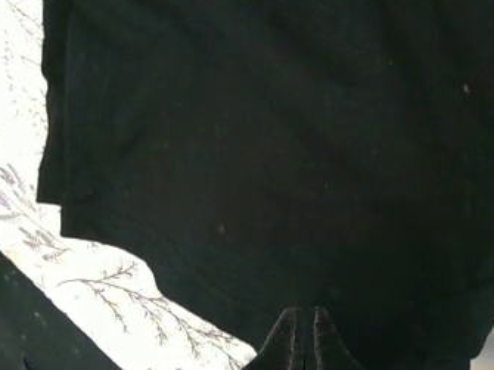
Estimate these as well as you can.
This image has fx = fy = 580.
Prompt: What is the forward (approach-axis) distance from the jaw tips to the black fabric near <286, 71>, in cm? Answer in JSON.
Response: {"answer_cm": 7.5}

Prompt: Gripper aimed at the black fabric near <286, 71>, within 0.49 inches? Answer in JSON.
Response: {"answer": false}

